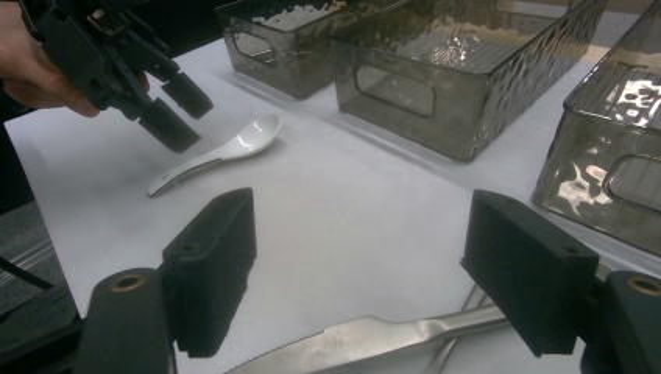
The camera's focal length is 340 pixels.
The knife at 367,340 and point 402,334 are 0.018 metres apart.
From the lens, point 402,334 is about 0.166 metres away.
The actual distance between point 63,242 and point 153,141 is close to 0.133 metres.
Along the camera's viewing axis, the knife at 367,340 is 0.164 metres out.
In the real scene, point 141,94 and point 371,345 are separated by 0.223 metres, point to point.
The depth of point 371,345 is 0.163 metres.
Along the camera's viewing axis, point 376,321 is 0.169 metres out.
